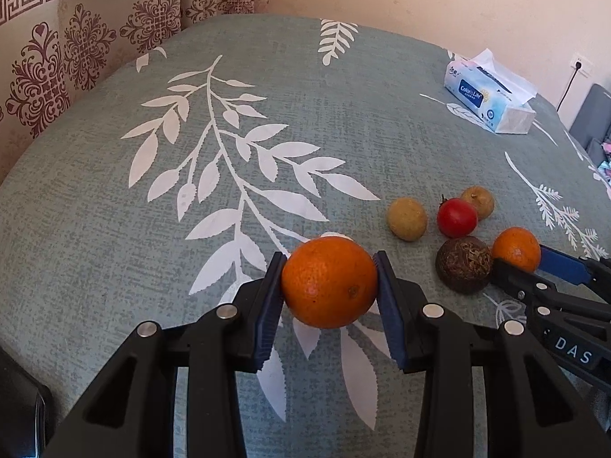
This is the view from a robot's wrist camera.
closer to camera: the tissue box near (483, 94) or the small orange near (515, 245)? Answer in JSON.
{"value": "small orange"}
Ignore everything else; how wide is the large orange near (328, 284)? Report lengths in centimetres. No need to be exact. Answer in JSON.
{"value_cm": 4}
